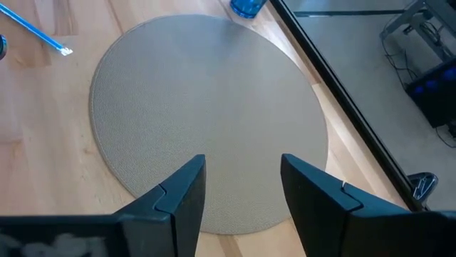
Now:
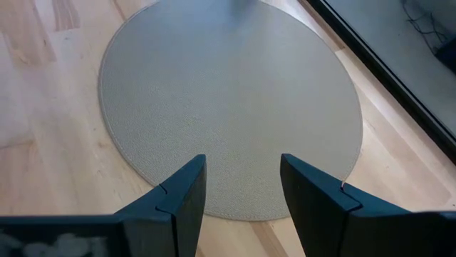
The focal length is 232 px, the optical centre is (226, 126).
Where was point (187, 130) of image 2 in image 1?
[170, 145]
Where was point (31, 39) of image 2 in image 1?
[29, 41]
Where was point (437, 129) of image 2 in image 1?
[389, 164]
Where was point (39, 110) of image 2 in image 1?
[30, 112]
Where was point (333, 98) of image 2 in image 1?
[304, 127]
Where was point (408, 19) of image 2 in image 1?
[385, 54]
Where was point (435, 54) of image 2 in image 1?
[405, 89]
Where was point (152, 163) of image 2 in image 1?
[134, 172]
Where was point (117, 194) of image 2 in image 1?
[97, 199]
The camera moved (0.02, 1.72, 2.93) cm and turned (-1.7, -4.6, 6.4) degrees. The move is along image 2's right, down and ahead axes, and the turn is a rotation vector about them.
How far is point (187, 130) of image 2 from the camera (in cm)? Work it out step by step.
In image 1: (170, 145)
Lens distortion: small
Without the rotation = (170, 145) rotated by (1.7, 4.6, -6.4) degrees = (191, 143)
Disparity in y = 143 - 130 = 13 px
Pixels from centre = 143 - 126 = 17 px
Depth = (focal length * move down - pixels from centre * move ahead) / disparity = (232 * 1.72 - 17 * 2.93) / 13 = (399.04 - 49.81) / 13 = 349.23 / 13 = 26.9 cm
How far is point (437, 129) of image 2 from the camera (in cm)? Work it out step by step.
In image 1: (389, 164)
Lens distortion: small
Without the rotation = (389, 164) rotated by (1.7, 4.6, -6.4) degrees = (421, 139)
Disparity in x = 421 - 437 = -16 px
Pixels from centre = 421 - 226 = 195 px
Depth = (focal length * move right - pixels from centre * move ahead) / disparity = (232 * 0.02 - 195 * 2.93) / (-16) = (4.64 - 571.35) / (-16) = -566.71 / (-16) = 35.4 cm
